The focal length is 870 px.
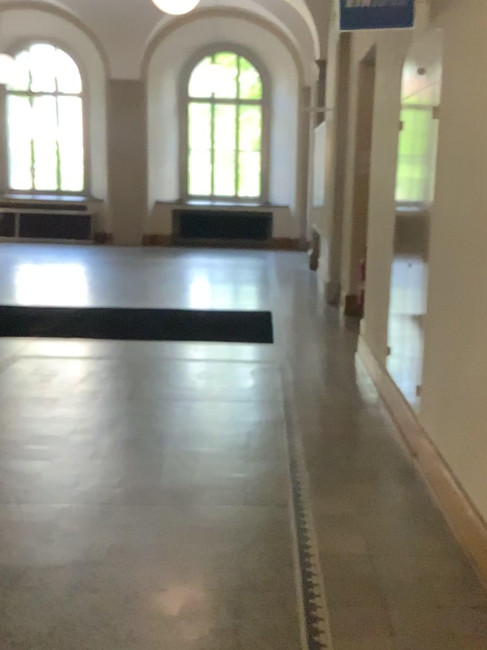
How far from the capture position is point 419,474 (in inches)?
166

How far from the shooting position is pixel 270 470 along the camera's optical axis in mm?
4304

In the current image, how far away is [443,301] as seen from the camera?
4.08m

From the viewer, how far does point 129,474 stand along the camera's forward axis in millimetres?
4211

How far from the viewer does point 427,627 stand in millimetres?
2813

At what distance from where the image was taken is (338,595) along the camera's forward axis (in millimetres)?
3037

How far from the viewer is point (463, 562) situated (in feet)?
10.8

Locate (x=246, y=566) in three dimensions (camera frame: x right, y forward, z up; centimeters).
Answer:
(1, 325, -91)

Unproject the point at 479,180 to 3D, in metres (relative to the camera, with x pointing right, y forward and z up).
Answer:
(0.94, 3.40, 0.57)

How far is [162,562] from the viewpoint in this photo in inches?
129

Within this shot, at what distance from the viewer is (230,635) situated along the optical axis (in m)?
2.76

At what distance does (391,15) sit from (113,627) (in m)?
3.45

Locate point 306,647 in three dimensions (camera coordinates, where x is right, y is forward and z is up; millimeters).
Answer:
(199, 2695, -1010)
